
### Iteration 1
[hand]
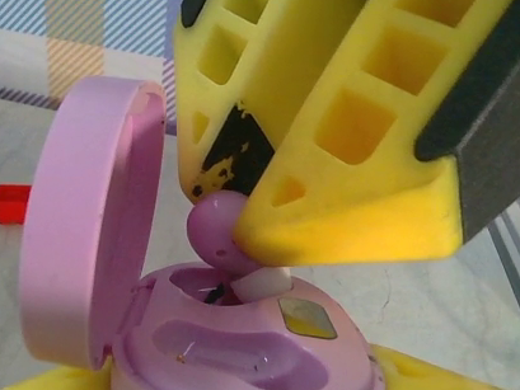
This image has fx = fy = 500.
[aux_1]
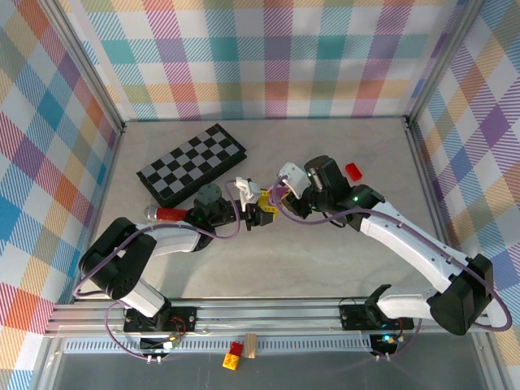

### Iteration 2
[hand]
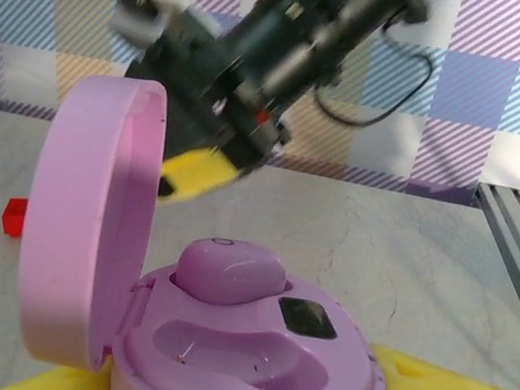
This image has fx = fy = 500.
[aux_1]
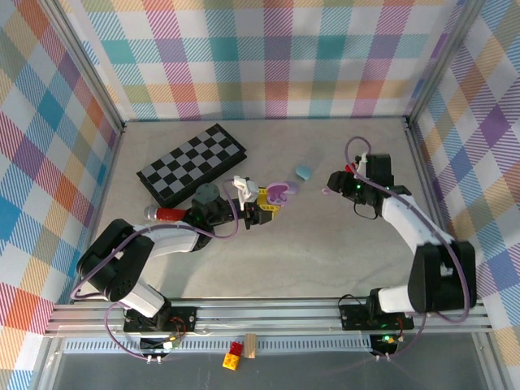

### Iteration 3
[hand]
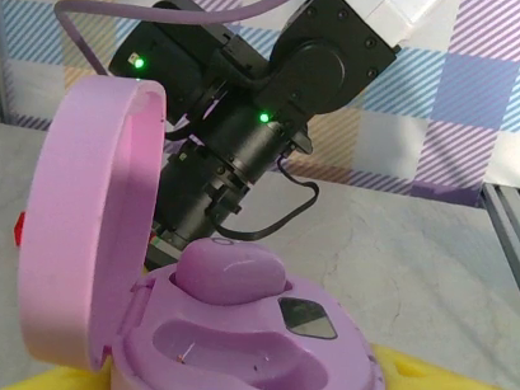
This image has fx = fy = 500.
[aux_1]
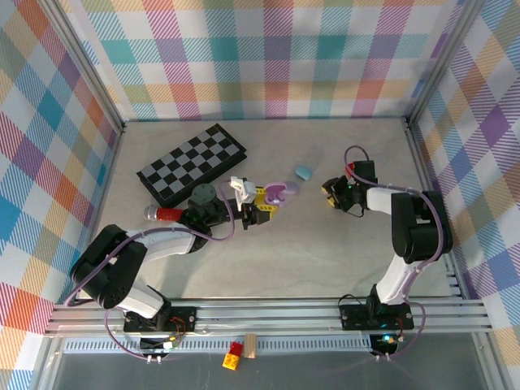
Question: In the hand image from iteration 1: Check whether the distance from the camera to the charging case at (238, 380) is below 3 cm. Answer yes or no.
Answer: no

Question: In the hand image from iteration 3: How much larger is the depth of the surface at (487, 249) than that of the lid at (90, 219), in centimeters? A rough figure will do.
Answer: 48

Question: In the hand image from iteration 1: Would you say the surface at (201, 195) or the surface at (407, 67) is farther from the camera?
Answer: surface at (201, 195)

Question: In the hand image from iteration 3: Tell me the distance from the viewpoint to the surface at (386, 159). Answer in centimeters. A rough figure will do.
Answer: 70

